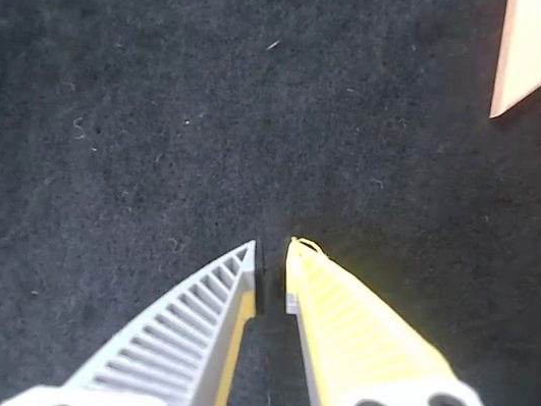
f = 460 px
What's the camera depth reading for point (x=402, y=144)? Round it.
13 centimeters.
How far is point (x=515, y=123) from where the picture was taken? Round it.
13 centimeters.
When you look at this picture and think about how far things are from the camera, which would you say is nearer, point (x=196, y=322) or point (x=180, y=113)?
Point (x=196, y=322).
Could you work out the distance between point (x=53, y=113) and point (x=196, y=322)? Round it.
8 centimeters.
